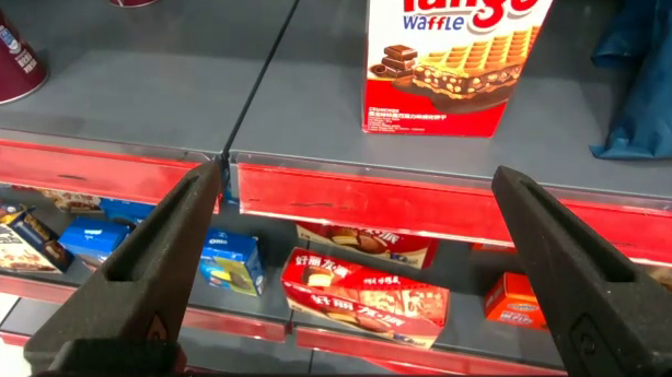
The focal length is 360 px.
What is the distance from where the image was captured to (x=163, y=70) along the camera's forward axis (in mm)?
338

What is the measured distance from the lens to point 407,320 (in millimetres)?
495

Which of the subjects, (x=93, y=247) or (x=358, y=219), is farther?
(x=93, y=247)

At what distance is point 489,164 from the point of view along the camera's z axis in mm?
253

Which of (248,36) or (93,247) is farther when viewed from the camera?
(93,247)

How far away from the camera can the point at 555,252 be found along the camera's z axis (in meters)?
0.087

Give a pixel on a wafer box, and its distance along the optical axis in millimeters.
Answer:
(450, 60), 221 millimeters

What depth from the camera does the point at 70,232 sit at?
55.9 cm

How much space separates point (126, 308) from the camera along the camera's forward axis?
0.068 meters

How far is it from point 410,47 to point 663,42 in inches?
6.65

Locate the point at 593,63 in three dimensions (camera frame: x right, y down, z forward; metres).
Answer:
(0.233, -0.113, 0.320)

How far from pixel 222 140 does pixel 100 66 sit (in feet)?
0.590

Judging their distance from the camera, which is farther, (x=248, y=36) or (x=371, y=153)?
(x=248, y=36)

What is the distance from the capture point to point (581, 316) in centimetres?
7.8

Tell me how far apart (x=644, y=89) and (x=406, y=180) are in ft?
0.568

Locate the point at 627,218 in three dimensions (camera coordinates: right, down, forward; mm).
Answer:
(191, 19, 233)

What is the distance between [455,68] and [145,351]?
22.3 centimetres

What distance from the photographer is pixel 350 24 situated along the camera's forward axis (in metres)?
0.375
